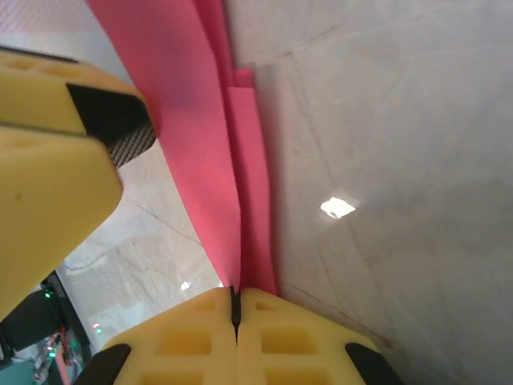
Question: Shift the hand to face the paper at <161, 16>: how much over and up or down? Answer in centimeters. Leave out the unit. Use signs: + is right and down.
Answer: (-2.0, -7.1)

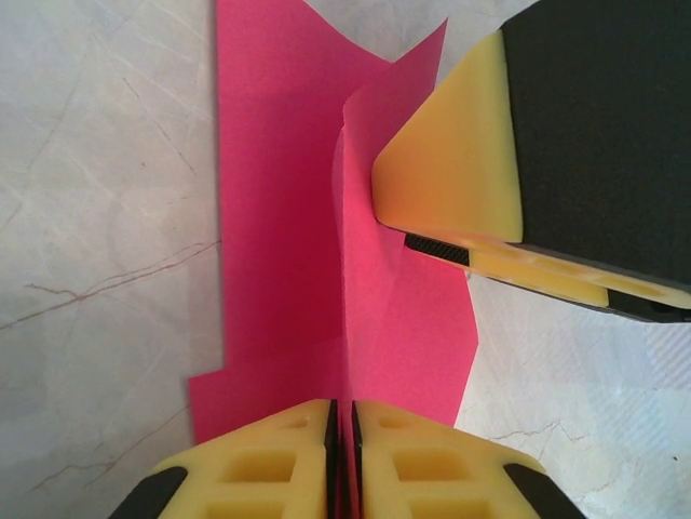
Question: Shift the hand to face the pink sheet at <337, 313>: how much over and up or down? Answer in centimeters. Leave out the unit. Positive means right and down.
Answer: (-0.1, -1.2)

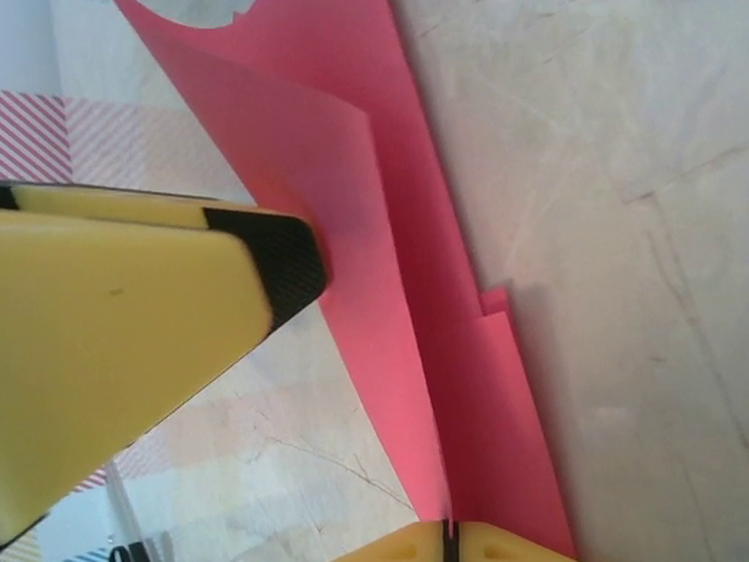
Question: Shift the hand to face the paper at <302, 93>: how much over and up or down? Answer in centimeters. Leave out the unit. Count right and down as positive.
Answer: (-2.7, -6.8)

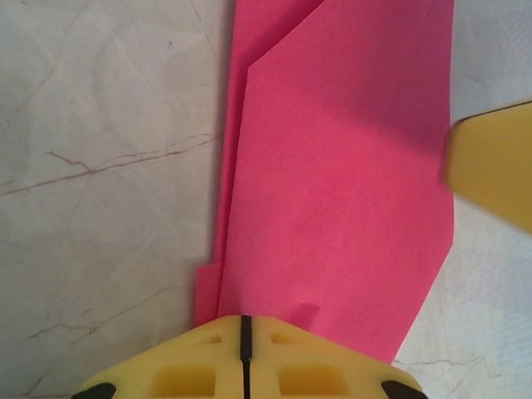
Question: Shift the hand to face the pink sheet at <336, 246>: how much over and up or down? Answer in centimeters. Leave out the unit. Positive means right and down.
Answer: (2.5, -0.9)

